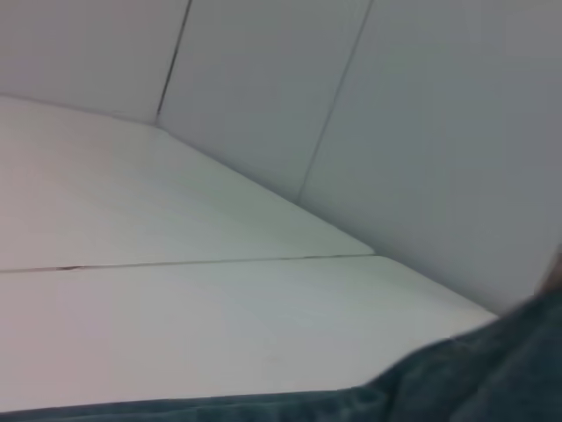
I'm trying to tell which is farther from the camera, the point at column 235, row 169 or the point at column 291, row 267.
The farther one is the point at column 235, row 169.
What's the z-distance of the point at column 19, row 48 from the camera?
About 37 inches from the camera.
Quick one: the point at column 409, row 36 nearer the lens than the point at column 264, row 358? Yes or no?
no
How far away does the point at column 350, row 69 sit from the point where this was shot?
Somewhere near 35 inches.
